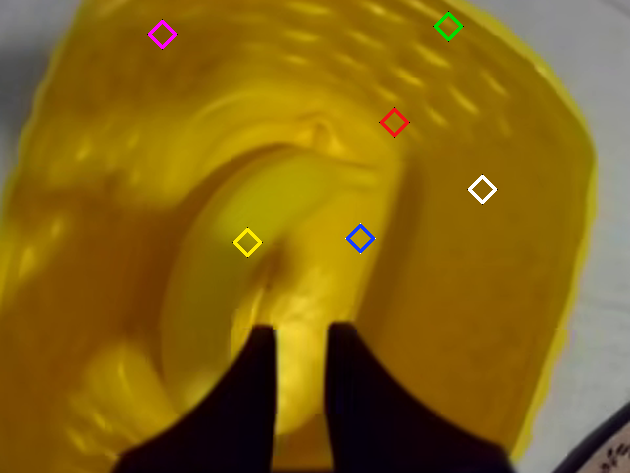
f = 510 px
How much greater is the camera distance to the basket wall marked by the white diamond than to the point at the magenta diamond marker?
About 0.039 metres further away.
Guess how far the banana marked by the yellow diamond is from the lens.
The depth is 0.234 metres.
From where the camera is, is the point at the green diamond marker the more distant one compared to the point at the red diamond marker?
Nope
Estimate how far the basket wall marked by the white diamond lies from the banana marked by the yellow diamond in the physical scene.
Roughly 0.108 metres.
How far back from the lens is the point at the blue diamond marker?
0.253 metres.
